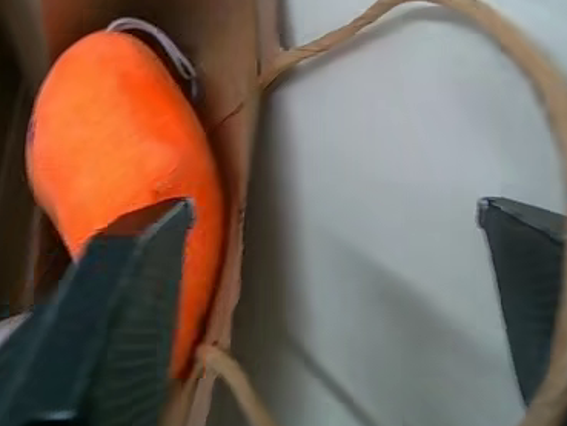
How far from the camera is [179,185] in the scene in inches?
5.77

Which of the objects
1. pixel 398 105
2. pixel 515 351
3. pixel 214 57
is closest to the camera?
pixel 515 351

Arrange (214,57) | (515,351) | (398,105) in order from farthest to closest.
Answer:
(214,57) → (398,105) → (515,351)

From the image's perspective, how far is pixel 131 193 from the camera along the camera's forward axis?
0.144 metres

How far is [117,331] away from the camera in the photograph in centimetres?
6.7

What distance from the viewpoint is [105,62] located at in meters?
0.157

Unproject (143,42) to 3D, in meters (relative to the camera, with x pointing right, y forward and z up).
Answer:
(-0.042, 0.181, 0.052)

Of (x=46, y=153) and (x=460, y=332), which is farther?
(x=46, y=153)

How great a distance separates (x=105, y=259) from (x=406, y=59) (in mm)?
81

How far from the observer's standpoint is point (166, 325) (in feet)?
0.282

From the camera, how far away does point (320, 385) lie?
14.5 centimetres

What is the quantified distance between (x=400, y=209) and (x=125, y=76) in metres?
0.078

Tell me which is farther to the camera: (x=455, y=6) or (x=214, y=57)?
(x=214, y=57)

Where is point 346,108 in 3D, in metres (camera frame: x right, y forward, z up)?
(0.015, 0.146, 0.026)

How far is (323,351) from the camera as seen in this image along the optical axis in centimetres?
14.6

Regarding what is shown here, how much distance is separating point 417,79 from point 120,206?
7.3 cm

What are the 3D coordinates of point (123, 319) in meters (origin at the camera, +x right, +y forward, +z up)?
(-0.018, 0.069, -0.012)

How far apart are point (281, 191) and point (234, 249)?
0.026 m

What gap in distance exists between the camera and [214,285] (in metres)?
0.146

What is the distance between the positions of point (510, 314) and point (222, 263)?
0.252 ft

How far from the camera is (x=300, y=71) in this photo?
163 mm

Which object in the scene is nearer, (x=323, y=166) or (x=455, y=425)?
(x=455, y=425)
